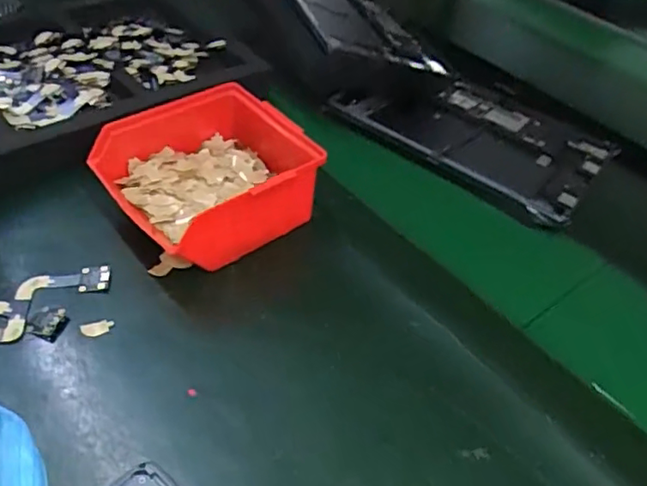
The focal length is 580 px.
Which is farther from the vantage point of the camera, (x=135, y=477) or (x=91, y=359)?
(x=91, y=359)

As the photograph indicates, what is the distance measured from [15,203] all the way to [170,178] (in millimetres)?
112

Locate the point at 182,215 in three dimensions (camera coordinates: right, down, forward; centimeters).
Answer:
(-10.4, -2.0, 42.3)

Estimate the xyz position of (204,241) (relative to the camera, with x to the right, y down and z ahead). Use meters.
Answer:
(-0.080, -0.001, 0.388)

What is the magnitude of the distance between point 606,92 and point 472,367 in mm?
785

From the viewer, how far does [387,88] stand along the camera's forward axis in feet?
1.953

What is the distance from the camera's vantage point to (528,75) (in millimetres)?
1049

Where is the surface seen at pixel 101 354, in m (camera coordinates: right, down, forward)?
(-0.138, 0.069, 0.359)

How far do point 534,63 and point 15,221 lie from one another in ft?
2.995

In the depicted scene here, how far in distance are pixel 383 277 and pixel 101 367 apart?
0.648ft

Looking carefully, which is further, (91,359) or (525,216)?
(525,216)

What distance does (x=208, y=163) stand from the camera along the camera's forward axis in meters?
0.458

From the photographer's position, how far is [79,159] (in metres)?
0.422

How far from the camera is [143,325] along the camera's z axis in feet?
1.241

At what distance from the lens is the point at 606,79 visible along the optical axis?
0.967 metres

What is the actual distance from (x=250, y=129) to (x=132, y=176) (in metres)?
0.103

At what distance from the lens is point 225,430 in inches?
13.11

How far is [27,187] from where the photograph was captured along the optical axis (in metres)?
0.422

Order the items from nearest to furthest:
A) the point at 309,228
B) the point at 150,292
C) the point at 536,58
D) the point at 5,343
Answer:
1. the point at 5,343
2. the point at 150,292
3. the point at 309,228
4. the point at 536,58

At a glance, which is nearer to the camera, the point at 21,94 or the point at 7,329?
the point at 7,329

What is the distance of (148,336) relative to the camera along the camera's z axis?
1.223ft

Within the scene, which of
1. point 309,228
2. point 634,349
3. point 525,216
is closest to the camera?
point 309,228

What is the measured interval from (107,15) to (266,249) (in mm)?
351
